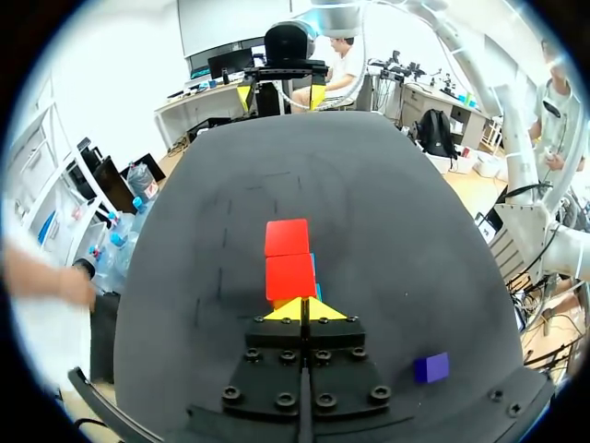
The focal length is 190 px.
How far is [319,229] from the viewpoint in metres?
0.290

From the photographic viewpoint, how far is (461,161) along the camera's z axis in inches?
58.44

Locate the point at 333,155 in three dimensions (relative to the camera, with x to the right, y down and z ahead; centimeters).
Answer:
(6.6, -15.9, 41.8)

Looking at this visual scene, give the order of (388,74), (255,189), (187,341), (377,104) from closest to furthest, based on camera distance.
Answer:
1. (187,341)
2. (255,189)
3. (388,74)
4. (377,104)

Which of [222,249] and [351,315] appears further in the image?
[222,249]

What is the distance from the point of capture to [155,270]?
9.86 inches

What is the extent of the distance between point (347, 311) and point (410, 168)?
0.350m

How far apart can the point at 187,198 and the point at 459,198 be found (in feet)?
1.926

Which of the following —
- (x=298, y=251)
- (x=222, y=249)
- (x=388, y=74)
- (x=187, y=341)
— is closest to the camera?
(x=298, y=251)

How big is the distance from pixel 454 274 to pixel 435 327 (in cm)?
9.2

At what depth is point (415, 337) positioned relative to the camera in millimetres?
179

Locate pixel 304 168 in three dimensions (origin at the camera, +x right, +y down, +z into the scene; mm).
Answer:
(1, -118, 390)

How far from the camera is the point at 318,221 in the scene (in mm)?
300

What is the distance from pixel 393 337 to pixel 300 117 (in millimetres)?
645

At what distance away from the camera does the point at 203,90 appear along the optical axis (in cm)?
173.8

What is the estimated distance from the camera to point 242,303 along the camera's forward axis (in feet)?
0.731

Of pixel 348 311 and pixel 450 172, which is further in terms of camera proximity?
pixel 450 172

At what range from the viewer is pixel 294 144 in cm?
45.9

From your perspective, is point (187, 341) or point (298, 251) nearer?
point (298, 251)

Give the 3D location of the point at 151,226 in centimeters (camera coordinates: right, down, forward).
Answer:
(-31.7, 0.2, 31.4)

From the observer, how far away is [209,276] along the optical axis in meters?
0.247

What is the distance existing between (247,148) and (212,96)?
292.6 cm

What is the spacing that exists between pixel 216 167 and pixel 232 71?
262.4 cm
